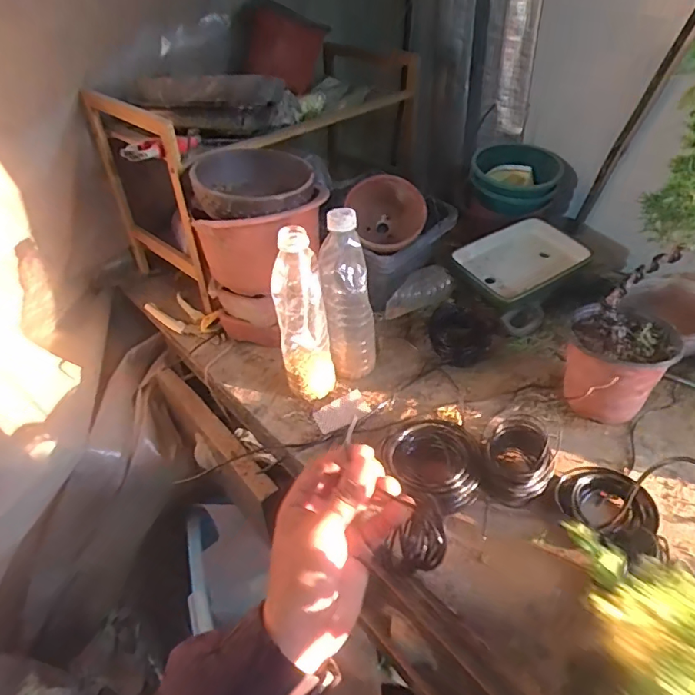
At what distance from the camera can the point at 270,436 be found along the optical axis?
0.58 meters

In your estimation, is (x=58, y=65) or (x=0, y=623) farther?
(x=0, y=623)

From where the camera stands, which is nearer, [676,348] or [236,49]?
[676,348]

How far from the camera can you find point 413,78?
0.87 m

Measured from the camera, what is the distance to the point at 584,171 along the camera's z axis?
0.81 metres

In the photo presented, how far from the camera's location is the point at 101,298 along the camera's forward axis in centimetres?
78.3

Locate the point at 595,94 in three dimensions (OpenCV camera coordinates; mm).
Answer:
(391, -398, 792)

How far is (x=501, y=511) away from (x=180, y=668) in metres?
0.30

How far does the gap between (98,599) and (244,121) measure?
0.78m

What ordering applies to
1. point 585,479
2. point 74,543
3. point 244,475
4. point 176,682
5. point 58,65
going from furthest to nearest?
point 74,543 → point 58,65 → point 244,475 → point 585,479 → point 176,682

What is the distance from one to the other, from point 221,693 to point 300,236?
38.4 centimetres

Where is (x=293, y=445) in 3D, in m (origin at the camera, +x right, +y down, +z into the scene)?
(-0.061, 0.110, 0.564)

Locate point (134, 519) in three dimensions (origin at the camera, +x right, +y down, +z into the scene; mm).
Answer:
(-316, 255, 746)

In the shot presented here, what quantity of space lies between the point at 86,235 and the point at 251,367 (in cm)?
32.1

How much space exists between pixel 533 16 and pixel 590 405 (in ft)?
2.00

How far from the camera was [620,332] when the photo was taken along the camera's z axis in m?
0.53

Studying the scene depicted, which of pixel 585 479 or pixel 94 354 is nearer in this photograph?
pixel 585 479

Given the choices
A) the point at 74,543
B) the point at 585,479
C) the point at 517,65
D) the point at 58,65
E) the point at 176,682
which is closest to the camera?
the point at 176,682

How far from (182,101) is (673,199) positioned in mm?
561

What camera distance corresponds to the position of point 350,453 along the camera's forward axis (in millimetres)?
356

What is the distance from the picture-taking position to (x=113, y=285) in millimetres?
805

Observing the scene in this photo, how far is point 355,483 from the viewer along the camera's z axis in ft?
1.12

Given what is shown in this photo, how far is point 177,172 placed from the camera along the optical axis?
2.019 ft
